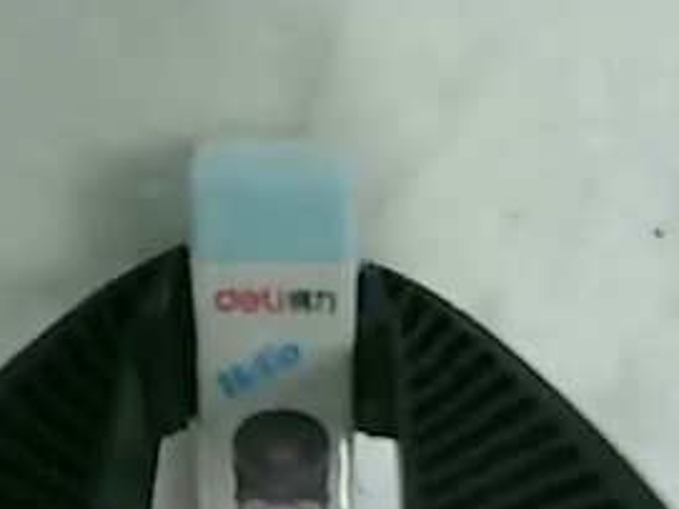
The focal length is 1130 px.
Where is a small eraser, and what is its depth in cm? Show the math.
Pixel: (274, 201)
Endpoints: (196, 428), (349, 428)
Size in pixels = 349 - 196 = 153 px
Physical size ≈ 1.6 cm
Depth = focal length · physical size / size in pixels = 1130 · 1.6 / 153 = 11.8 cm
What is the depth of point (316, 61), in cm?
12.2
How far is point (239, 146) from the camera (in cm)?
11.9
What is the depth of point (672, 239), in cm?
12.9
